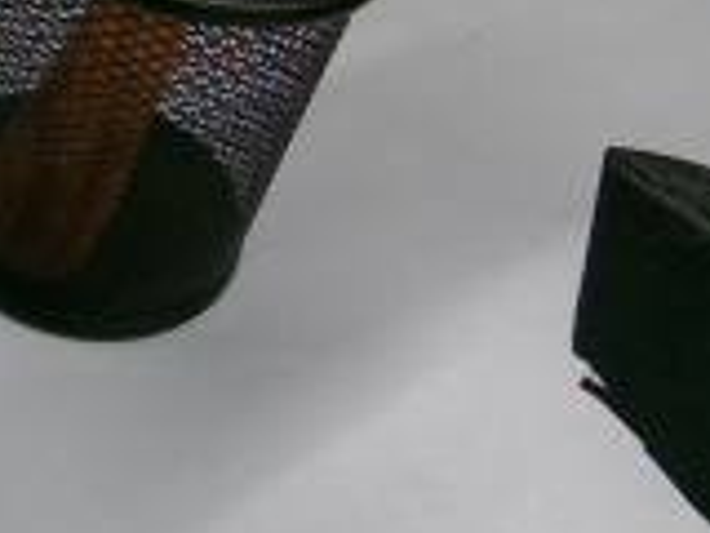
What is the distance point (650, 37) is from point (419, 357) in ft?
0.746

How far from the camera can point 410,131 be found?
32.1 cm

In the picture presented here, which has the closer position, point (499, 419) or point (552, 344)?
point (499, 419)

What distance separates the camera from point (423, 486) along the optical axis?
23.3 cm

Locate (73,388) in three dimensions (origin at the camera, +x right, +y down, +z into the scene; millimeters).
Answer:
(-63, 28, 211)

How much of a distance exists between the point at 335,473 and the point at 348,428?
13 millimetres

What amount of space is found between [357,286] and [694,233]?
0.176m

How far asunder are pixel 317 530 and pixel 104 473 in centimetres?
4.8

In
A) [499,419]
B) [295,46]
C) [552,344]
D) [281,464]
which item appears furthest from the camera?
[552,344]

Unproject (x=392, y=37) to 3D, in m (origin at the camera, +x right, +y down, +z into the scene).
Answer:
(0.013, -0.083, 0.354)

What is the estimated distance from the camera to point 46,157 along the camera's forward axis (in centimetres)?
18.3

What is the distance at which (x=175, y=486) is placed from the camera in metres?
0.207

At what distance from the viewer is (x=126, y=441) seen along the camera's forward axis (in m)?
0.208

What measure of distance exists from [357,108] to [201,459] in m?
0.145

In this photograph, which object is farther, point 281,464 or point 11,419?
point 281,464

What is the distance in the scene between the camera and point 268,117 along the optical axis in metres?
0.190

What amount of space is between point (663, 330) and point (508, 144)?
0.244m

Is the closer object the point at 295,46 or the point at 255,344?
the point at 295,46

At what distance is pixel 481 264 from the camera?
29.2 cm

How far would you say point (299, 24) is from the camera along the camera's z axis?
6.47 inches

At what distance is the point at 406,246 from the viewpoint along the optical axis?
0.284 m

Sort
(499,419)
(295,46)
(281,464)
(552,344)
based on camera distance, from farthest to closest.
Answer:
(552,344)
(499,419)
(281,464)
(295,46)

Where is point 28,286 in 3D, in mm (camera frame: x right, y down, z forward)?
(-74, 5, 211)
